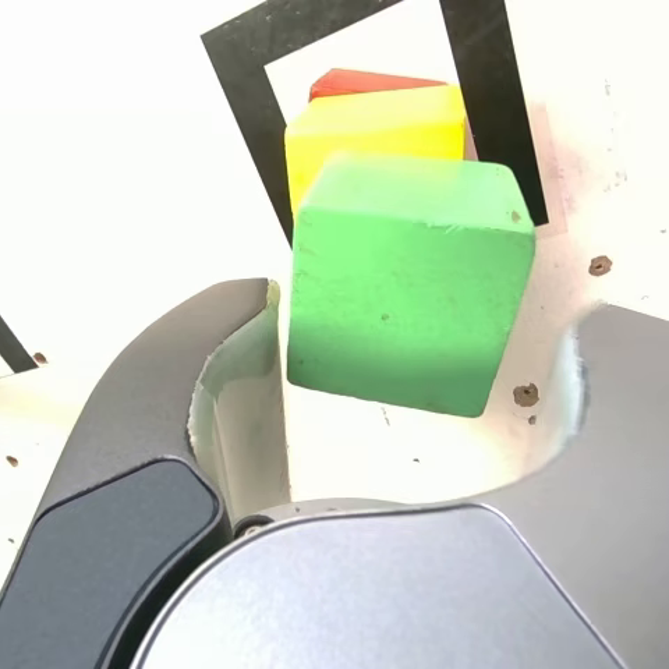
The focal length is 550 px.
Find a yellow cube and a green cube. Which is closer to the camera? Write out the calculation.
Yellow cube: pixel (413, 121), depth ~ 12.0 cm
Green cube: pixel (413, 247), depth ~ 8.9 cm
Depths: 8.9 < 12.0
Answer: green cube
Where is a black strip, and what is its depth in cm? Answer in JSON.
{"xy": [2, 331], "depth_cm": 30.1}
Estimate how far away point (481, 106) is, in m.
0.184
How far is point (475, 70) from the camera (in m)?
0.179
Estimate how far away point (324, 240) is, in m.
0.093
